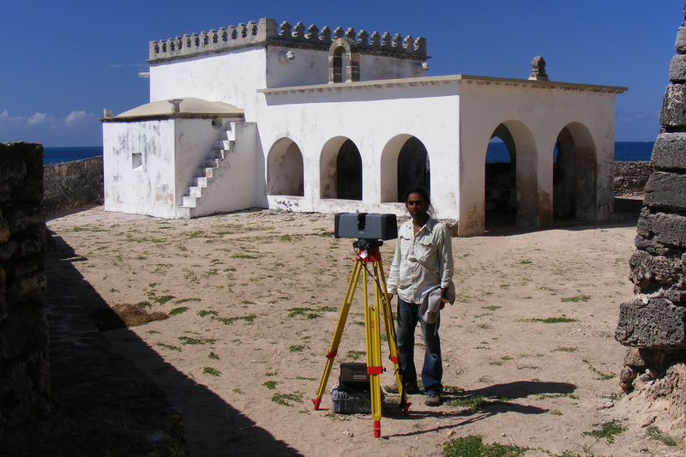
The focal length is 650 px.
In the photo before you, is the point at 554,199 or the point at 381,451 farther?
the point at 554,199

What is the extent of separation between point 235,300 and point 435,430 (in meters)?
4.80

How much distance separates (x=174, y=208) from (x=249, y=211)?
2.16 meters

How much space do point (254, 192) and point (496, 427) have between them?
15.8 m

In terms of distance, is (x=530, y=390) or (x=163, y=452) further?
(x=530, y=390)

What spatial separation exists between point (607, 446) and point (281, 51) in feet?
56.3

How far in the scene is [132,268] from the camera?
1131cm

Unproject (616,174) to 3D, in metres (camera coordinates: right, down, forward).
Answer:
(10.50, -2.07, 25.02)

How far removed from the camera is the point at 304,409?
541 centimetres

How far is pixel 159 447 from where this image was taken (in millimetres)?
3596

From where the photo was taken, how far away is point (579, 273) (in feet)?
35.7

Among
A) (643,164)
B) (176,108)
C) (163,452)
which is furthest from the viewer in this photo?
(643,164)

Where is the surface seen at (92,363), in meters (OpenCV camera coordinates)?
(-1.86, 1.01, 4.85)

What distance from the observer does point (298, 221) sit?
17.1 meters

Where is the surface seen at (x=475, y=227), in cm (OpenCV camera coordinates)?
(314, -2, 1547)

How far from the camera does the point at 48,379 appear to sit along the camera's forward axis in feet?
12.2

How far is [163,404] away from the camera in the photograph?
413 cm

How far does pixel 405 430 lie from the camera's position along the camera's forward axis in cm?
496

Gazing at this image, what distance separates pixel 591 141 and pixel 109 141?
1458 cm

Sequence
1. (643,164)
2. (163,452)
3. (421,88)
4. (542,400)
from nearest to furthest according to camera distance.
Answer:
(163,452) < (542,400) < (421,88) < (643,164)

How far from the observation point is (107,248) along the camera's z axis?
1365 centimetres

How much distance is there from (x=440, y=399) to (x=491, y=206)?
16431 millimetres

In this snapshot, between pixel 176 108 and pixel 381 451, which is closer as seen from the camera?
pixel 381 451
